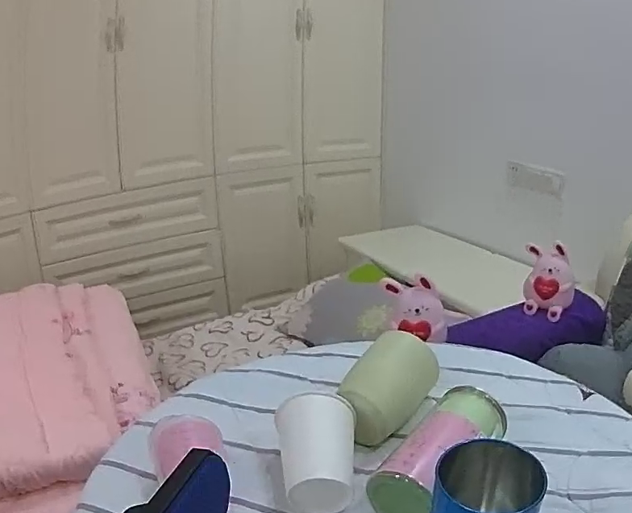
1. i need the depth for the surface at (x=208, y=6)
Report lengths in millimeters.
Somewhere near 1823 mm.
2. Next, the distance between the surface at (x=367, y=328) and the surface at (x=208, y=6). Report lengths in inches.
Best guess: 57.2 in.
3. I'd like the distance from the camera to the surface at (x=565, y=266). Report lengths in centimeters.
The camera is 96.3 cm from the surface at (x=565, y=266).
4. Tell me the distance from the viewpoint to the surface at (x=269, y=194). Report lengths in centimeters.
Its depth is about 215.6 cm.
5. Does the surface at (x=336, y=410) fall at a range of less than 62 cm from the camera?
Yes.
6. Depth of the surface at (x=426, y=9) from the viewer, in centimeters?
Roughly 184.3 cm from the viewpoint.
